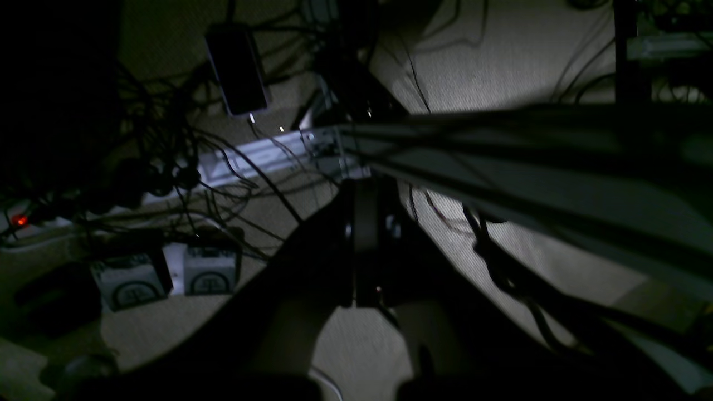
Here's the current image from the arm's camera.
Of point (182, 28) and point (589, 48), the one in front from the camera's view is point (182, 28).
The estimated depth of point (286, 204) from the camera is 643 millimetres.
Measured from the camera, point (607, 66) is 725 millimetres away.
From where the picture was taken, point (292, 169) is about 626 millimetres away.
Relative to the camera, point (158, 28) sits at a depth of 473 millimetres.
